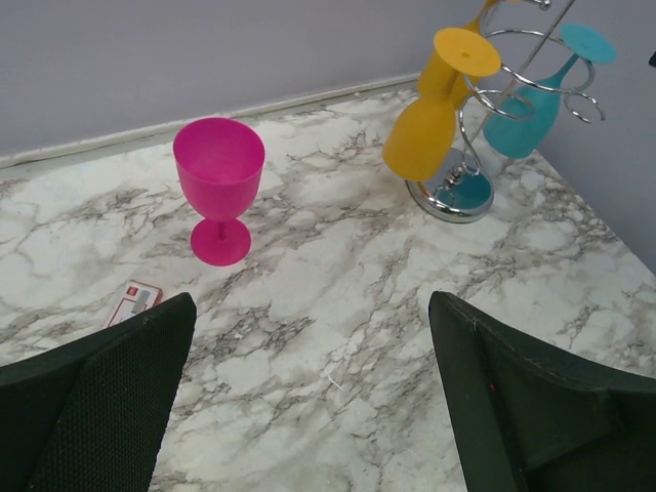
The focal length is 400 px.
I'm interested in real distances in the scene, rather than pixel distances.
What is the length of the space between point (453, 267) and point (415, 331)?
0.122 metres

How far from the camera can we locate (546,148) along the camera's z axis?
78.2cm

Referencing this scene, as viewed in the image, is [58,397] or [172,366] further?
[172,366]

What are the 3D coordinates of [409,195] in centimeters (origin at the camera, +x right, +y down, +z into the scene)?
(12.0, -8.7, 62.2)

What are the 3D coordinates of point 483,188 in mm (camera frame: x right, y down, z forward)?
(243, -102, 643)

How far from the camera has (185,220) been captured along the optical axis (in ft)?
1.685

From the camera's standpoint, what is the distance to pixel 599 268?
0.636m

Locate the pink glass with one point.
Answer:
(218, 174)

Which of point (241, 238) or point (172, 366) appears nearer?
point (172, 366)

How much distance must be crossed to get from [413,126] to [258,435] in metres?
0.387

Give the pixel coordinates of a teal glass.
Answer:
(524,110)

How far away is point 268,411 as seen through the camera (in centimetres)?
42.2

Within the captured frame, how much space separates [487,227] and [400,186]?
0.150 m

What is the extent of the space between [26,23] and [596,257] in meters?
0.815

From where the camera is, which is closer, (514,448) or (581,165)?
(514,448)

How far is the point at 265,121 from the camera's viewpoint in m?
0.635

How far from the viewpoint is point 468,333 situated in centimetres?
10.9

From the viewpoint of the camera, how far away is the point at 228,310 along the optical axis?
1.534 ft

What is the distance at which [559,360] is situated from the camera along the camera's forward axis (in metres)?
0.083
